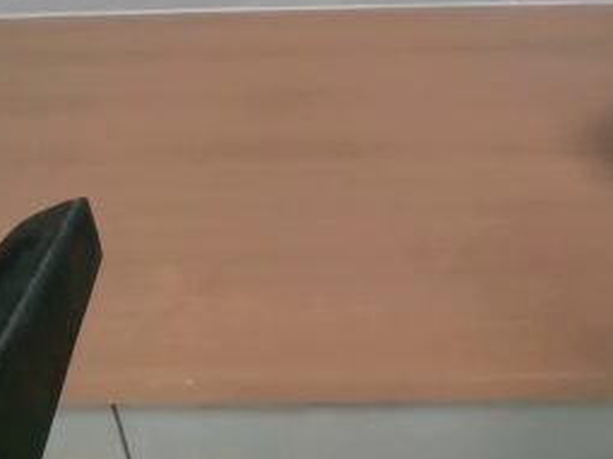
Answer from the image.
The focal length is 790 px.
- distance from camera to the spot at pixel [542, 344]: 42.7 centimetres
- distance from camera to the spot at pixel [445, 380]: 41.1 centimetres
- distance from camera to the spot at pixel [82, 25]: 89.4 centimetres
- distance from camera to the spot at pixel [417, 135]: 63.8 centimetres
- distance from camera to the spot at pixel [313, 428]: 44.7 centimetres
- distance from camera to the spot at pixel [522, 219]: 53.0 centimetres
